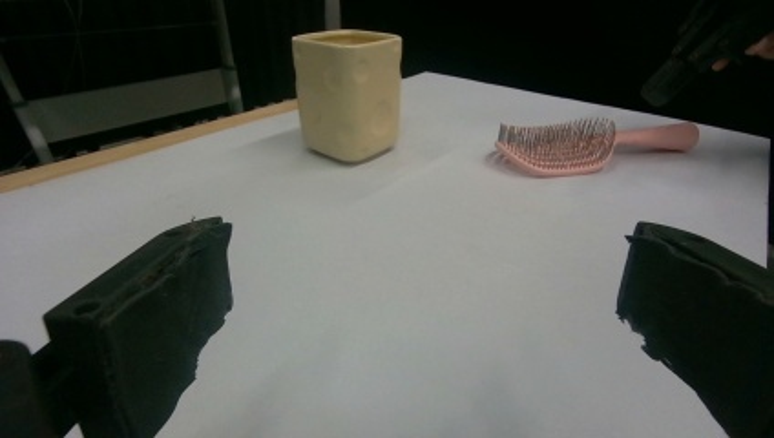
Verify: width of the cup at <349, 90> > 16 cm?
nope

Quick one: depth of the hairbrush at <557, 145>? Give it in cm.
~39.8 cm

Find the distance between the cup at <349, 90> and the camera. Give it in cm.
~34.4 cm

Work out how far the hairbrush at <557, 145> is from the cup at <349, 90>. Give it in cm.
~21.4 cm

